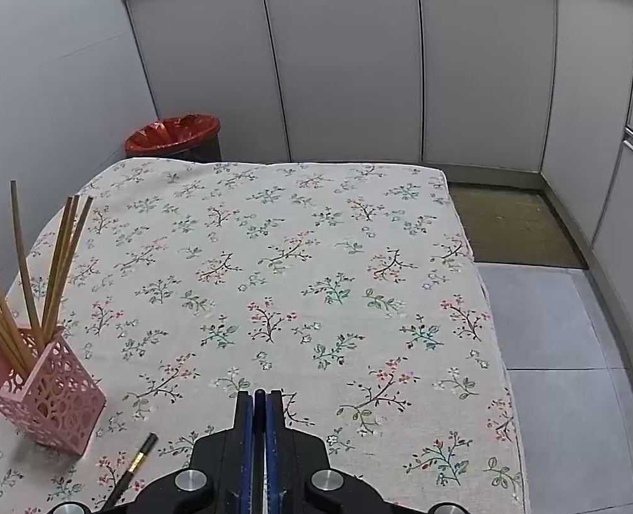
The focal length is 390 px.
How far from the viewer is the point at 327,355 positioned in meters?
0.35

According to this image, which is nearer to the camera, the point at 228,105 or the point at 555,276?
the point at 555,276

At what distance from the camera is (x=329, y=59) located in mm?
965

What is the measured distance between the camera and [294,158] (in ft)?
3.84

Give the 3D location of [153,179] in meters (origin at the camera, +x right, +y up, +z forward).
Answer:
(-0.270, 0.138, 0.615)

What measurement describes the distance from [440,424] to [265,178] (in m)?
0.45

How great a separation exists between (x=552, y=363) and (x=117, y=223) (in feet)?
2.73

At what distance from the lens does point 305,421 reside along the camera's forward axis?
296 millimetres

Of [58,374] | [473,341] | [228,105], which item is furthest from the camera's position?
[228,105]

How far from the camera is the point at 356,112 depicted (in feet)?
3.47

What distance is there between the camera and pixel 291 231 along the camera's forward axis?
49.4 centimetres

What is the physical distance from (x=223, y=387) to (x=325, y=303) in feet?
0.44

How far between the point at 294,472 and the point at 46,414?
0.27 m

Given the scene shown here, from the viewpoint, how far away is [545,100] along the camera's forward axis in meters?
0.94

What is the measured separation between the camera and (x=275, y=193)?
566mm

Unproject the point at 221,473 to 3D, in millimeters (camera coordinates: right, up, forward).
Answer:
(-20, -48, 76)

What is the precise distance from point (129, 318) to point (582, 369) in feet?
2.67

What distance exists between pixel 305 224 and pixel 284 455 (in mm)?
430

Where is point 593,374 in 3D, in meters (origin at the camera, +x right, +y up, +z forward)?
(0.580, -0.210, 0.630)

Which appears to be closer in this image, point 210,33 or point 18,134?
point 18,134

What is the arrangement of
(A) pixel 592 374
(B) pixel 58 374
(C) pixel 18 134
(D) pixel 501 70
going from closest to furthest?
(B) pixel 58 374
(C) pixel 18 134
(A) pixel 592 374
(D) pixel 501 70

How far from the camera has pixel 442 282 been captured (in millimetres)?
407

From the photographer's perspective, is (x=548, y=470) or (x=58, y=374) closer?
(x=58, y=374)
